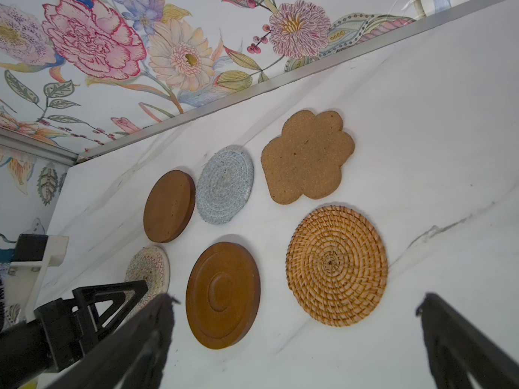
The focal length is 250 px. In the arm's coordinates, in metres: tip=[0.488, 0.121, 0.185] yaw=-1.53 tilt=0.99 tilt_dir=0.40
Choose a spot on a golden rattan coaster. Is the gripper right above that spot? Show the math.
Golden rattan coaster: at (337, 263)
Where the gripper would land: (380, 301)
Error right in the picture ≈ -0.038 m
Error up in the picture ≈ 0.032 m
Picture right, in the arm's axes = (cos(yaw), sin(yaw)) = (cos(-1.53), sin(-1.53)) = (0.041, -0.999)
Picture up, in the arm's axes = (-sin(yaw), cos(yaw)) = (0.999, 0.041)
Move = error right × picture right + error up × picture up = -0.038 × (0.041, -0.999) + 0.032 × (0.999, 0.041) = (0.030, 0.039) m
Target = tip + move = (0.488, 0.121) + (0.030, 0.039) = (0.518, 0.160) m
Length of the move = √(0.030² + 0.039²) = 0.049 m
Lined up (within 0.02 m)? 0.049 ≥ 0.02, so no
